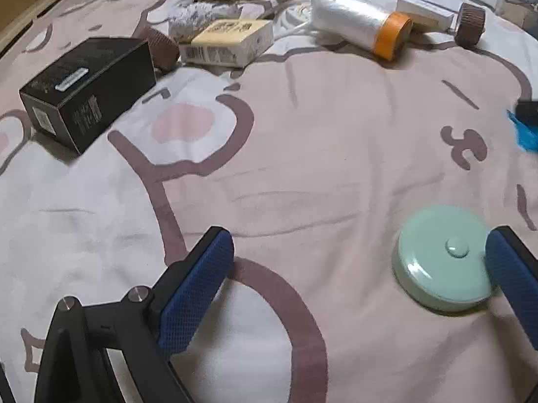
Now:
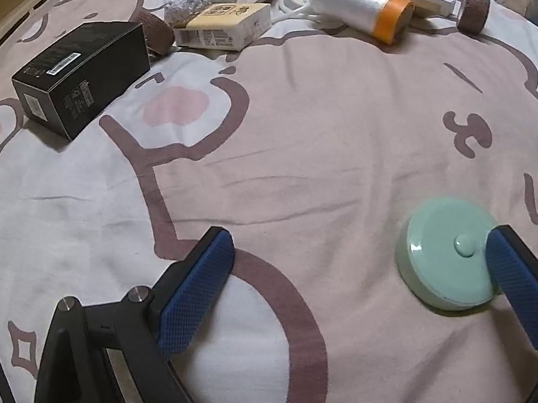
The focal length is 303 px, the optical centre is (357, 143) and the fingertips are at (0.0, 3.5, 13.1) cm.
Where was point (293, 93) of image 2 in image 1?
[295, 109]
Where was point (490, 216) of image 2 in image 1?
[485, 223]
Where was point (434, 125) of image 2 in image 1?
[431, 140]
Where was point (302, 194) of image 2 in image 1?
[304, 208]
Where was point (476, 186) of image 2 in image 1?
[471, 197]
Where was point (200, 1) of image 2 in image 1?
[204, 16]
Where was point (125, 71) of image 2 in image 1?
[131, 86]
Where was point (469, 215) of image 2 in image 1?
[465, 220]
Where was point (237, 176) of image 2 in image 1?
[243, 191]
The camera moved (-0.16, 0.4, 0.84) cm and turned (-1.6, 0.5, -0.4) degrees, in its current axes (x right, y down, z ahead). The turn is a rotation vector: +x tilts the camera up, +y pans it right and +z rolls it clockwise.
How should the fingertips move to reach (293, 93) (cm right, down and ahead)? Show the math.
In image 1: (295, 109)
Lens distortion: small
Without the rotation = (295, 109) rotated by (1.6, -0.5, 0.4) degrees = (292, 100)
Shift in y = 100 - 93 = 7 px, too small to triangulate
Depth by eye ≈ 18.3 cm
Right of the camera ≈ -4.0 cm
Down from the camera ≈ -3.1 cm
From the fingertips = (right, down, depth) - fingertips = (-4.0, -3.1, 18.3) - (0.0, 3.5, 13.1) = (-4.0, -6.6, 5.2) cm
Is that point where the fingertips would close? no
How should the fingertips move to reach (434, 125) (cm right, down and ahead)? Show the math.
In image 1: (431, 140)
Lens distortion: small
Without the rotation = (431, 140) rotated by (1.6, -0.5, 0.4) degrees = (428, 132)
Shift in y = 132 - 125 = 7 px, too small to triangulate
Depth by eye ≈ 16.8 cm
Right of the camera = (x - centre x) · depth / focal length = (434 - 357) · 16.8 / 303 = 4.3 cm
Down from the camera = (y - centre y) · depth / focal length = (125 - 143) · 16.8 / 303 = -1.0 cm
From the fingertips = (right, down, depth) - fingertips = (4.3, -1.0, 16.8) - (0.0, 3.5, 13.1) = (4.3, -4.5, 3.7) cm
Is that point where the fingertips would close? no
